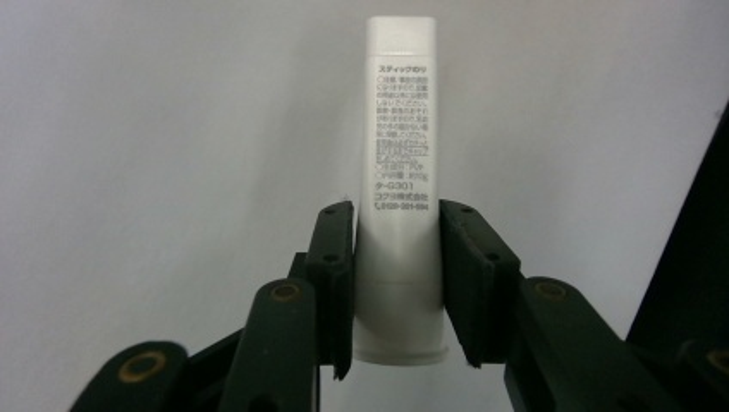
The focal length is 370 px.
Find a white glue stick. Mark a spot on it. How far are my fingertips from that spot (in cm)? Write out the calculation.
Where the fingertips would meet: pixel (396, 231), depth ≈ 11.4 cm
White glue stick: pixel (398, 289), depth ≈ 7.7 cm
Ahead = object depth − fingertip depth = 7.7 − 11.4 = -3.7 cm
Right of the fingertips ≈ -0.3 cm
Down from the fingertips ≈ 1.0 cm
Straight-line distance = √(ahead² + right² + down²) = √((-3.7)² + (-0.3)² + 1.0²) = 3.8 cm
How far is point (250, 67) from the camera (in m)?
0.147
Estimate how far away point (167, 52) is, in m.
0.144
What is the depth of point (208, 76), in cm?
14.5
